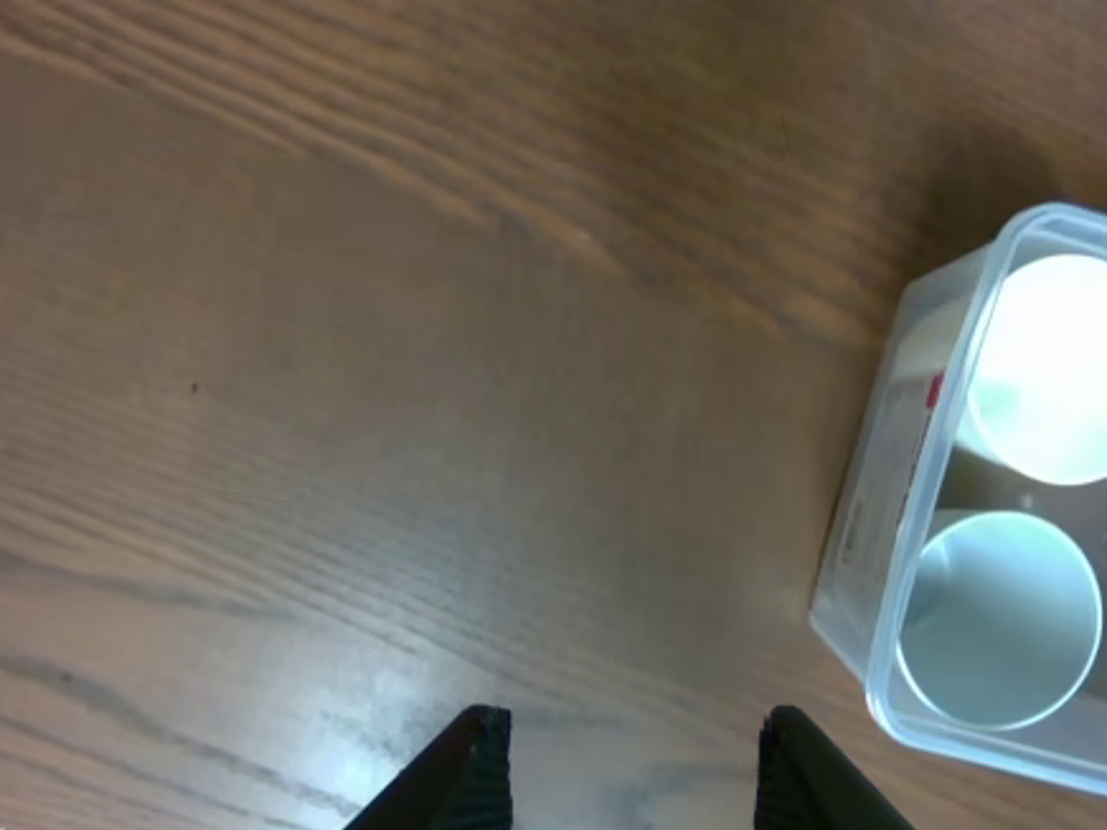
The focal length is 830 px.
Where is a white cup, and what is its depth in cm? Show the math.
Pixel: (1001, 625)
Edges: (973, 727), (1033, 519)
Apparent span = sqrt((1033 - 973)^2 + (727 - 519)^2) = 216 px
True span: about 7.7 cm
Distance from the camera = focal length * true span / apparent span = 830 * 7.7 / 216 = 29.6 cm
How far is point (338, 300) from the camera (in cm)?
33.8
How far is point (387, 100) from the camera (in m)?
0.334
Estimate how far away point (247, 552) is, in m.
0.340
